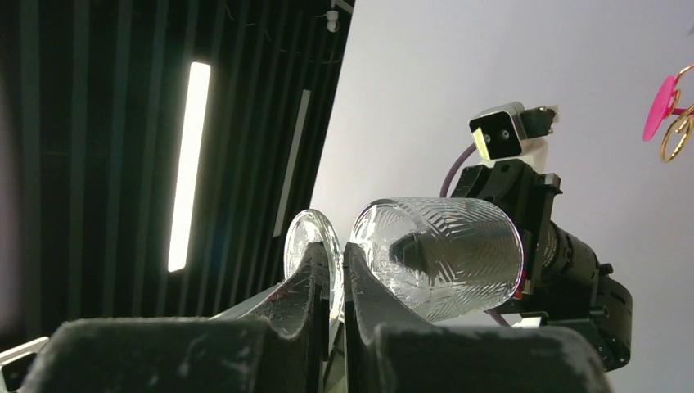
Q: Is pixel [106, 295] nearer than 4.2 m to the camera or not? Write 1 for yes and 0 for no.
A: 1
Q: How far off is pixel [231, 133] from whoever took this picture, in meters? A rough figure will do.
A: 2.14 m
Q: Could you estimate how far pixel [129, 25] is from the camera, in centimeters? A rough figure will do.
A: 150 cm
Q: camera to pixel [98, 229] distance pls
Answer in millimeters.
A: 1702 mm
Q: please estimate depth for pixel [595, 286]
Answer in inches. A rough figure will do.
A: 12 in
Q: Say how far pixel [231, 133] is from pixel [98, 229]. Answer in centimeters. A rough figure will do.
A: 87 cm
